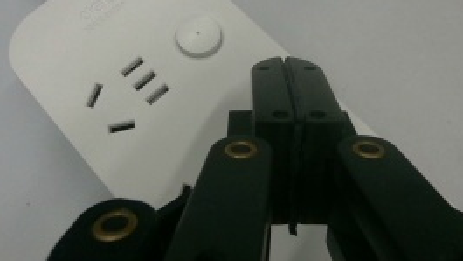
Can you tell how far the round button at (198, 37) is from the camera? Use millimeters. 121
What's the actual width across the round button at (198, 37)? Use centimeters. 1.4
